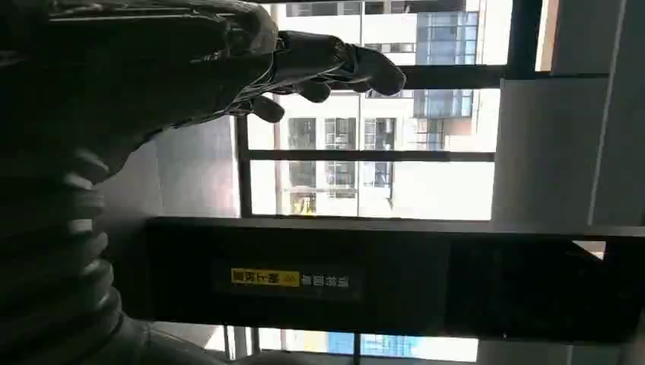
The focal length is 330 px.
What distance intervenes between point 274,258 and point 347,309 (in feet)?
0.380

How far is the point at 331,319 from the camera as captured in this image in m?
0.425

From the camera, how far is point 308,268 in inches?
16.46

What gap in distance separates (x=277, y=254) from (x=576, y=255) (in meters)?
0.357

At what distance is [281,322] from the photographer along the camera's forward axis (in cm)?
43.5

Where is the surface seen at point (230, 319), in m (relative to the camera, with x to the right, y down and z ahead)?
(-0.133, 0.186, 0.445)

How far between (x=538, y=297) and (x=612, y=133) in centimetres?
202.1

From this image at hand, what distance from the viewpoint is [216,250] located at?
0.431 meters

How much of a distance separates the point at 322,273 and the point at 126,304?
24.7cm

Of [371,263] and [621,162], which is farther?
[621,162]

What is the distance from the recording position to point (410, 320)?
0.411m

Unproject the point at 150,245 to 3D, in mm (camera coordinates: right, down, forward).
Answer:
(-242, 84, 443)

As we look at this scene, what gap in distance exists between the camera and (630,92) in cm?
176.3

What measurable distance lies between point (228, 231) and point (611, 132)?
88.75 inches

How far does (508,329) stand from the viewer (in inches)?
15.58

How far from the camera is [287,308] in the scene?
43.1 cm

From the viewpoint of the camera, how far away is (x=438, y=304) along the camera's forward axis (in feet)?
1.322

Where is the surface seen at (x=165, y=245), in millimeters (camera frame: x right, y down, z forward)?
(-220, 83, 440)

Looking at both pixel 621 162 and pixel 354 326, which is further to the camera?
pixel 621 162
